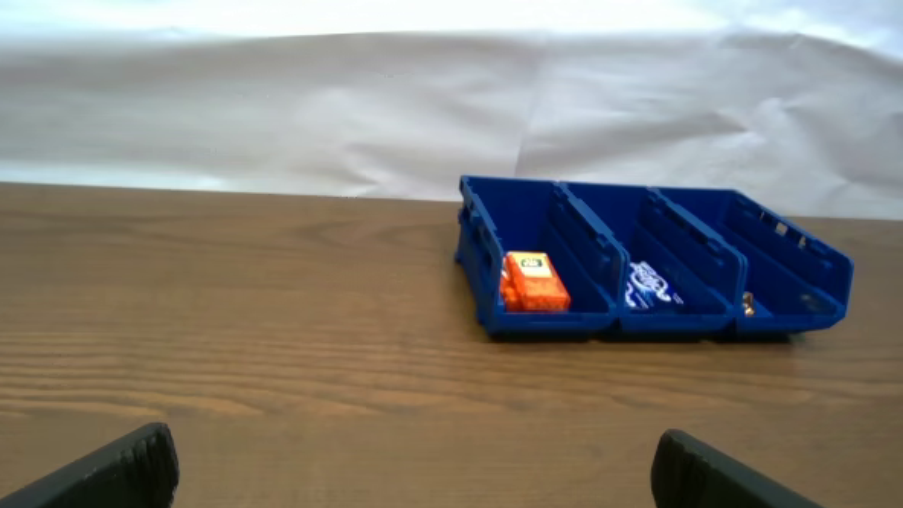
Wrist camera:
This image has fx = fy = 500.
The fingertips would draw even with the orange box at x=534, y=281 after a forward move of 283 mm.
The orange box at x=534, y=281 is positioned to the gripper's right.
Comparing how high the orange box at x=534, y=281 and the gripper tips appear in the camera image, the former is higher.
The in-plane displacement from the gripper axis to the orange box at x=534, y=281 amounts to 85 mm to the right and 105 mm down.
